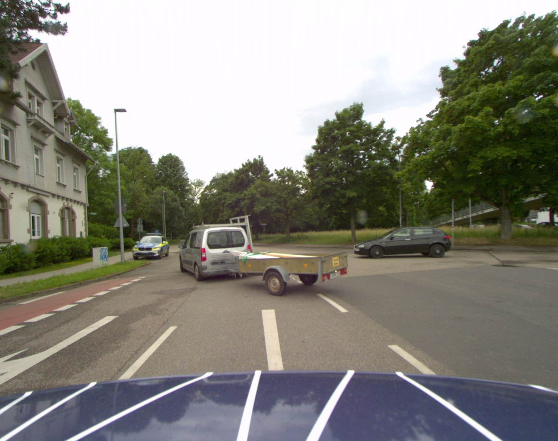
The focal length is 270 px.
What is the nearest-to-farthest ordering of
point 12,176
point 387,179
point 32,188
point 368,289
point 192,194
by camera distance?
point 368,289
point 12,176
point 32,188
point 387,179
point 192,194

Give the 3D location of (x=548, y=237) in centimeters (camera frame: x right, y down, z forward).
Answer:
(1778, 119, 1970)

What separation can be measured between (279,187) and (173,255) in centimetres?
1492

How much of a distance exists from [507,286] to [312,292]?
4.83 metres

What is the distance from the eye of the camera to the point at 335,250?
21820mm

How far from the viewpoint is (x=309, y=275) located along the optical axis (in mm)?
5936

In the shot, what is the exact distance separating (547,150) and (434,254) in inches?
347

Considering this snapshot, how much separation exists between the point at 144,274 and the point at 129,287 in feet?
10.7

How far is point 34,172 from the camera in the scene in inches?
643

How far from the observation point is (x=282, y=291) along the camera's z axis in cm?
611

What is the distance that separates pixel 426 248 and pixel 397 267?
2.66 m

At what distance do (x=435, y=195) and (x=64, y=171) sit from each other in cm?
2946

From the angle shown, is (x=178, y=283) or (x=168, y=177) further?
(x=168, y=177)

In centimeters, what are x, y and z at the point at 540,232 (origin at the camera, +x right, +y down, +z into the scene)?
(1800, 90, 2051)

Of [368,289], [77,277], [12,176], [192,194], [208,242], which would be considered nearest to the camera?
[368,289]

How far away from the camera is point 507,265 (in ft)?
35.7

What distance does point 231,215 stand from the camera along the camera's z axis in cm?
4328

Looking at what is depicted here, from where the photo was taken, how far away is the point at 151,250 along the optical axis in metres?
17.8

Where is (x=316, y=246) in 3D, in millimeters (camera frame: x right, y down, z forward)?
(3420, 2536, 26649)

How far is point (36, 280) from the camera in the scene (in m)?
10.1

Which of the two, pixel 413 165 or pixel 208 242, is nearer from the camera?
pixel 208 242

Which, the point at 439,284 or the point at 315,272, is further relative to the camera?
the point at 439,284

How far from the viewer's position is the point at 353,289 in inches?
289
